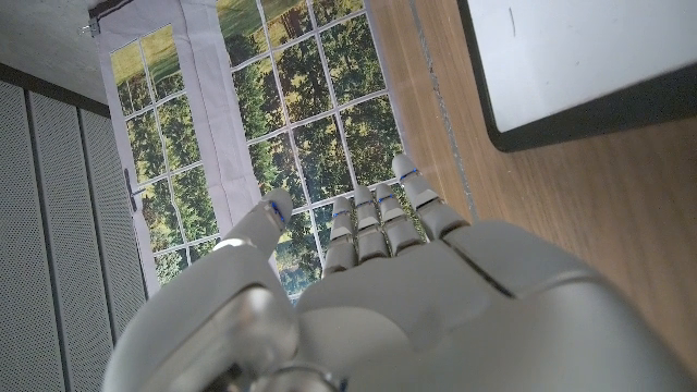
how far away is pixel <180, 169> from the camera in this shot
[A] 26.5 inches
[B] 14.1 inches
[A]
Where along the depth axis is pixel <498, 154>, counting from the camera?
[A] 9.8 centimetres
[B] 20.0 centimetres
[B]
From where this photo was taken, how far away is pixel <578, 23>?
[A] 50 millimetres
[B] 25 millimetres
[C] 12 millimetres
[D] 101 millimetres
[D]
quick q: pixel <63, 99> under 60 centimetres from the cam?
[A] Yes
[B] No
[B]
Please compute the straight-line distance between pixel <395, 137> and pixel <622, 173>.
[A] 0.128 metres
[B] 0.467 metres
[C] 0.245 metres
[B]
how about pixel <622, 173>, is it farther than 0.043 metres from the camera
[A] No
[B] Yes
[B]
